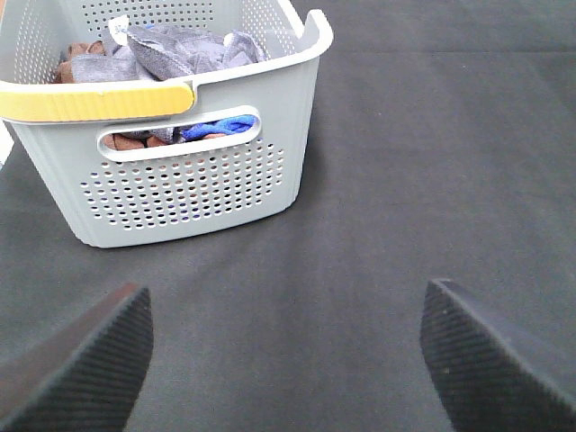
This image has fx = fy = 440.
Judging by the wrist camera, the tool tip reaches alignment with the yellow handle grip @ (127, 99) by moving up.
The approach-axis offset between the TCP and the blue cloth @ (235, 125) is 35.7 centimetres.
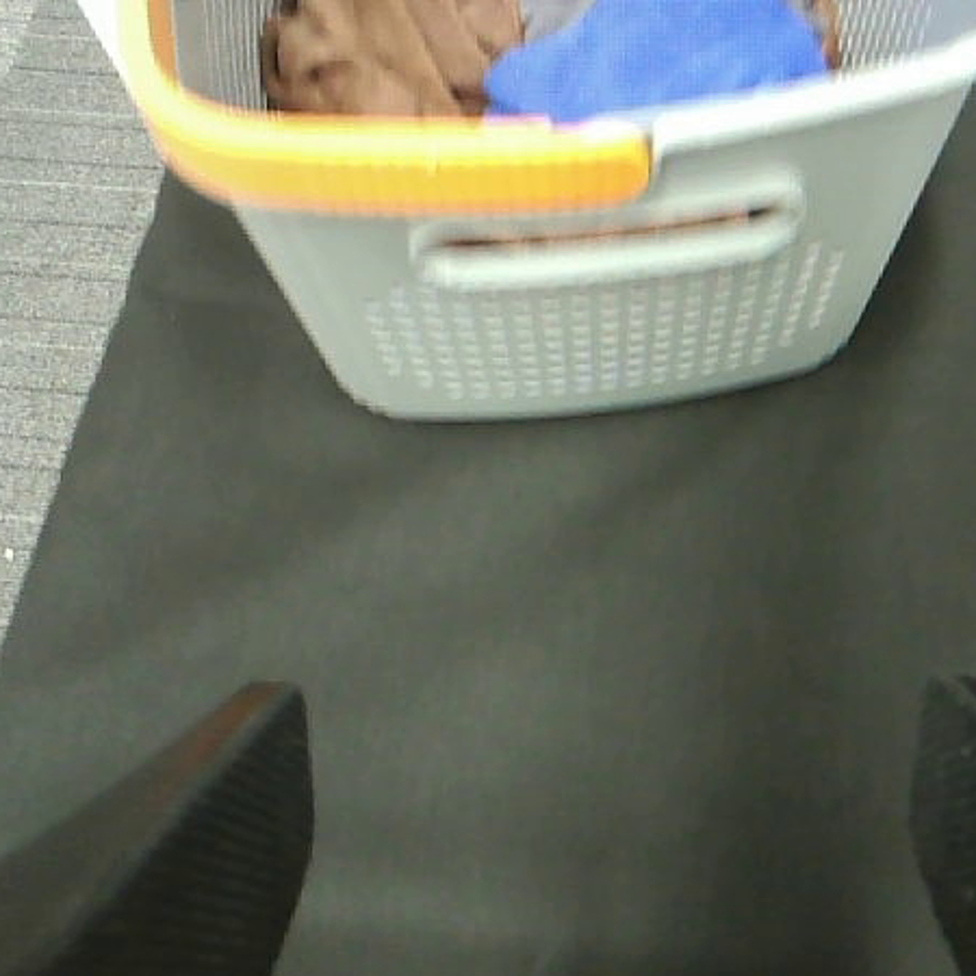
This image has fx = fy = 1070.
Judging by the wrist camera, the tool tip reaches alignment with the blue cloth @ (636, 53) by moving up.
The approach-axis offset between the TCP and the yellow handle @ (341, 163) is 19.2 centimetres.
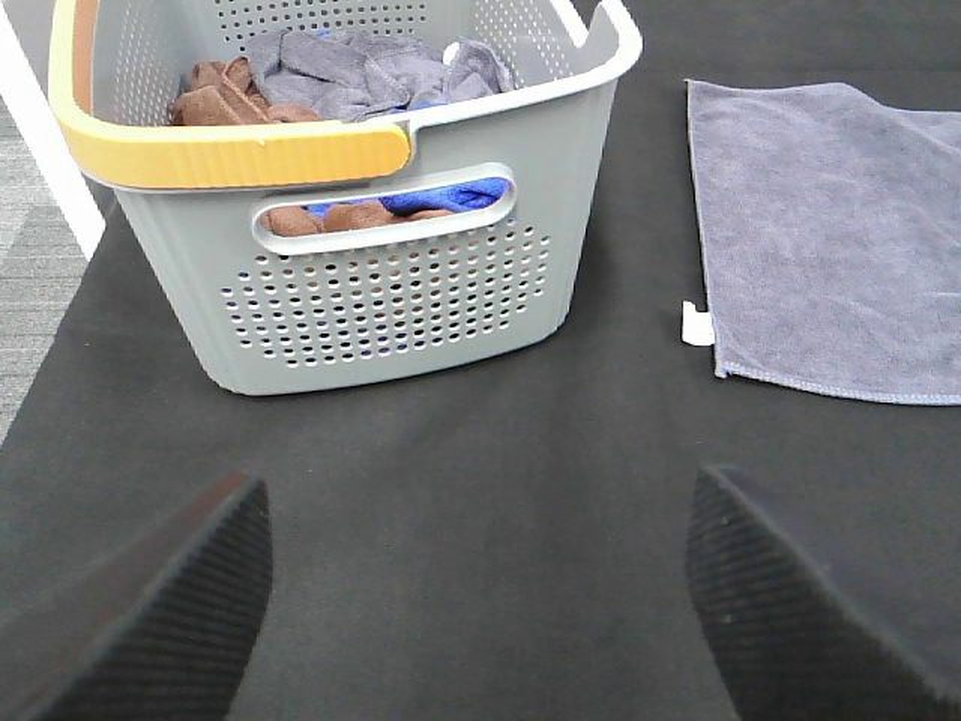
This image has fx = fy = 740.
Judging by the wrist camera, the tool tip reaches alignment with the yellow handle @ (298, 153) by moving up.
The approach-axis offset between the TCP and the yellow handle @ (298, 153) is 20.2 centimetres.
